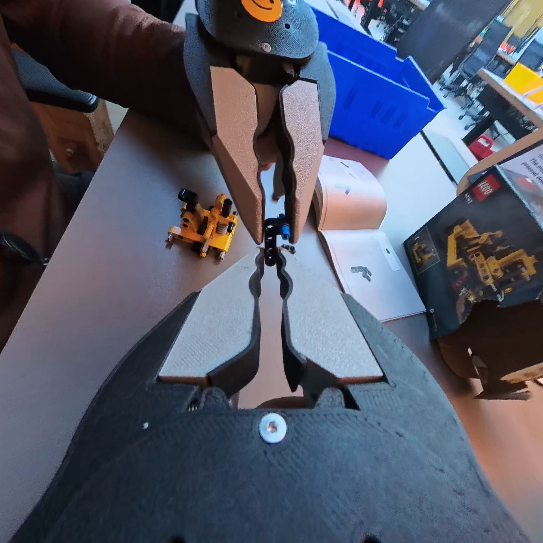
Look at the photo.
- the point at column 541, row 92 observed depth: 57 inches
- depth margin the point at column 538, row 227 over the point at column 329, row 374: 4 inches
- depth of the point at column 370, row 19: 141 inches
